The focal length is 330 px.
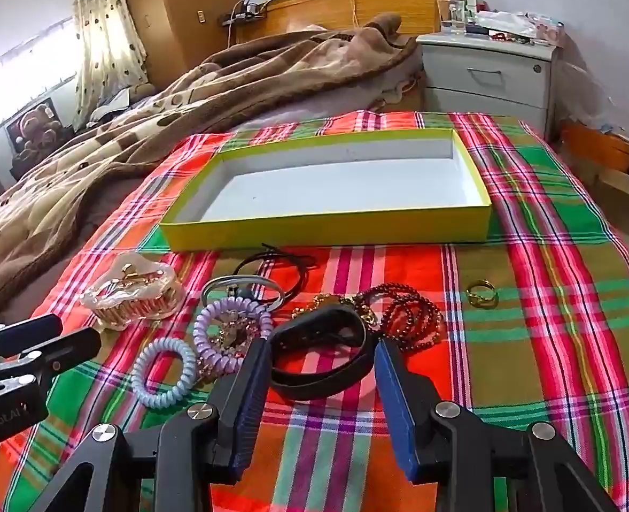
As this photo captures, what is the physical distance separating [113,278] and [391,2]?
147.0 cm

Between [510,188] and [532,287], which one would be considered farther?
[510,188]

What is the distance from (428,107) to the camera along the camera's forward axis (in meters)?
0.925

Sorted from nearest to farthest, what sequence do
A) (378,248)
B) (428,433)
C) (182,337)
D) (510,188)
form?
(428,433) → (182,337) → (378,248) → (510,188)

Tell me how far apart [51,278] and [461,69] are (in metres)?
1.103

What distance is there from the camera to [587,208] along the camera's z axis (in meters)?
0.231

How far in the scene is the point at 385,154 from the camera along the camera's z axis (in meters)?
0.347

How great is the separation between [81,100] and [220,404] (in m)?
2.670

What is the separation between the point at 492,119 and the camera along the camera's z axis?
405 mm

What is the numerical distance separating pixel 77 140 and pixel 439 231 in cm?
170.2

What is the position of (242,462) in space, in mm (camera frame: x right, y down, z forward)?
(-18, 50, 68)

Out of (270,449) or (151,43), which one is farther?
(151,43)

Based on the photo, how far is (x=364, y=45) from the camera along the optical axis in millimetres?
839

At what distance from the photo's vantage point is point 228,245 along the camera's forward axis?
277mm

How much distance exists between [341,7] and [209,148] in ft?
4.329

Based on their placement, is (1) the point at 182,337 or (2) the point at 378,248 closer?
(1) the point at 182,337

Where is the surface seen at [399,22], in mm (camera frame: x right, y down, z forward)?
(301, -847, 945)

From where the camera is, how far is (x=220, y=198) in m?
0.355

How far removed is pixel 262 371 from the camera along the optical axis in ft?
0.328

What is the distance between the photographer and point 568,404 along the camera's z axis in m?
0.125

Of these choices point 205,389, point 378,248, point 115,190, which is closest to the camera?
point 205,389

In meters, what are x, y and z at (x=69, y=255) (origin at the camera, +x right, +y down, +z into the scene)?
(-0.444, -0.005, 0.477)

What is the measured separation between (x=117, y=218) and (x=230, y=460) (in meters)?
0.419
